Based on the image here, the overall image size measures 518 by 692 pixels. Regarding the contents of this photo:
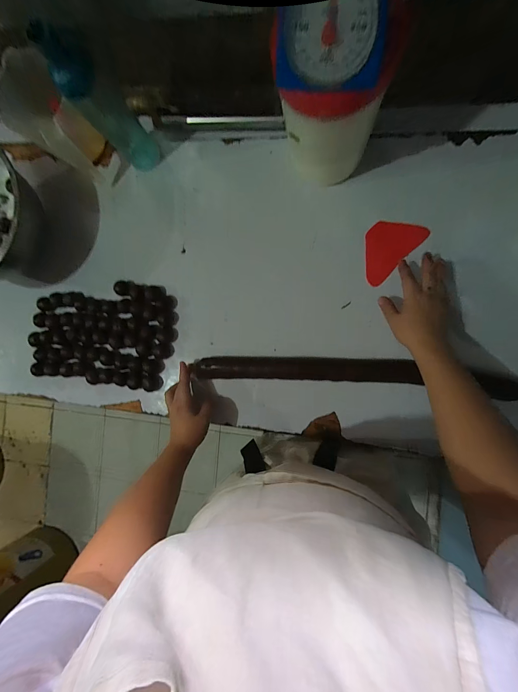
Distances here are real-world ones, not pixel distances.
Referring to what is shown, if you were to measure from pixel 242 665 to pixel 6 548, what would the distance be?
1735 mm

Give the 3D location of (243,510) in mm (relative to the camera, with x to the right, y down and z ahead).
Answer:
(-16, 173, 306)

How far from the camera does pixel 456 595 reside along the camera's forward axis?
19.0cm

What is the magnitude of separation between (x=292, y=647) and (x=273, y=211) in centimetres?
62.2

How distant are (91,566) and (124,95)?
80.6 cm

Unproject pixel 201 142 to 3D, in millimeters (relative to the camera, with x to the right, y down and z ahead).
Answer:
(-126, -443, 635)

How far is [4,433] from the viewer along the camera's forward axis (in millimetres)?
1525

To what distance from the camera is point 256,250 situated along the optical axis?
61.7 cm

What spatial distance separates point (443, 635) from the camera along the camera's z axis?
167mm

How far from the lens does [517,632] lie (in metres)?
0.171

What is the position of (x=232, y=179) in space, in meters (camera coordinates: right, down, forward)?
(-0.057, -0.355, 0.622)

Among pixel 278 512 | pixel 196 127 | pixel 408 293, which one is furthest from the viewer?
pixel 196 127

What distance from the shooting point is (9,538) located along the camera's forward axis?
1.500 metres

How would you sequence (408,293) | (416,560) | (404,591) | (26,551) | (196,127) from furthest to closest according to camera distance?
1. (26,551)
2. (196,127)
3. (408,293)
4. (416,560)
5. (404,591)

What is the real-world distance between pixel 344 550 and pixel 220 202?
633mm

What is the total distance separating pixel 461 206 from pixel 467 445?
0.440 metres

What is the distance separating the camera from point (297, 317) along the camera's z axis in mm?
595

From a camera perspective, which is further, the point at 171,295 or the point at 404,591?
the point at 171,295

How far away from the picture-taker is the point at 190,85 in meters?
0.581

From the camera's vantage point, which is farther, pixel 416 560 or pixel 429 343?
pixel 429 343

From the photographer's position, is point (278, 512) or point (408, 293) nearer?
point (278, 512)

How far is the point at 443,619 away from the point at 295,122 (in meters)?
0.601

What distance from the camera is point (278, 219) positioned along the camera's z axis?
59.6cm
